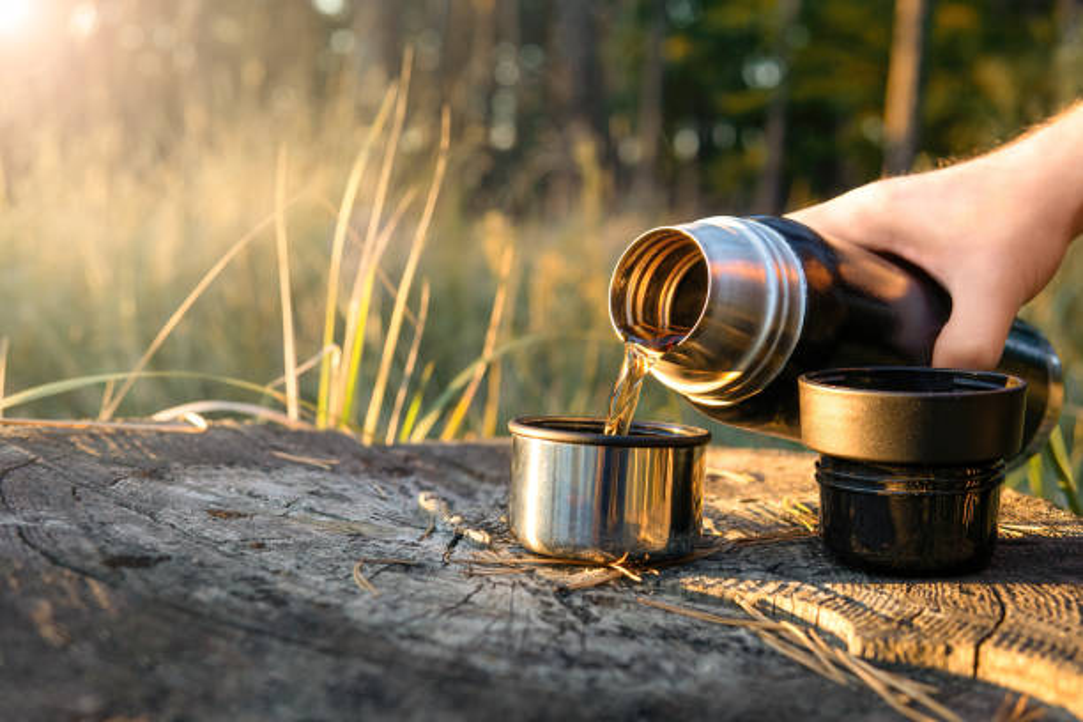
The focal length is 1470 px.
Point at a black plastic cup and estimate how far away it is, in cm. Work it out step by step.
Position in the image: (910, 464)
Opposite edges: (887, 367), (938, 574)
Size in pixels = √((938 − 887)² + (574 − 367)²) = 213 px
Real size ≈ 7.8 cm
Depth = focal length × real size ÷ size in pixels = 1470 × 7.8 ÷ 213 = 53.8 cm
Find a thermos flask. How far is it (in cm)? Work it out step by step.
Position in the image: (793, 319)
Opposite edges: (609, 287), (1059, 368)
Size in pixels = √((1059 − 609)² + (368 − 287)²) = 457 px
Real size ≈ 18.9 cm
Depth = focal length × real size ÷ size in pixels = 1470 × 18.9 ÷ 457 = 60.8 cm
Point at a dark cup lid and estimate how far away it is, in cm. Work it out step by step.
Position in the image: (912, 414)
Opposite edges: (802, 411), (1021, 418)
Size in pixels = √((1021 − 802)² + (418 − 411)²) = 219 px
Real size ≈ 7.9 cm
Depth = focal length × real size ÷ size in pixels = 1470 × 7.9 ÷ 219 = 53.0 cm
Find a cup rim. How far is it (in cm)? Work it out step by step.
Position in the image: (595, 436)
Opposite edges: (508, 427), (710, 437)
Size in pixels = √((710 − 508)² + (437 − 427)²) = 202 px
Real size ≈ 7.9 cm
Depth = focal length × real size ÷ size in pixels = 1470 × 7.9 ÷ 202 = 57.5 cm
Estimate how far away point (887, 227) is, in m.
0.613
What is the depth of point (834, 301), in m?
0.597
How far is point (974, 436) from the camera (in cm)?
52.2
